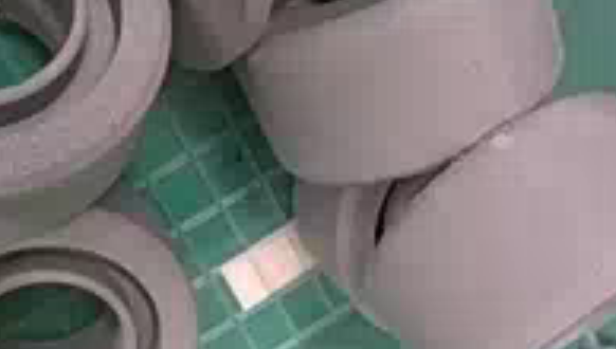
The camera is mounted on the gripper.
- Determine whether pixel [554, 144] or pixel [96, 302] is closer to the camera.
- Pixel [554, 144], I think.
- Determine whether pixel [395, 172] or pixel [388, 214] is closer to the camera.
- Pixel [395, 172], I think.
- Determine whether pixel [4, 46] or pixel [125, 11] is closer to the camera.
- Pixel [125, 11], I think.
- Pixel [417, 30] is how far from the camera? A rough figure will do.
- About 17 cm from the camera.
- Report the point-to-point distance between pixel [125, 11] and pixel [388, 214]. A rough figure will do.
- The distance is about 11 cm.
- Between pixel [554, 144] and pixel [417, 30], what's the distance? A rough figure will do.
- Just about 4 cm.
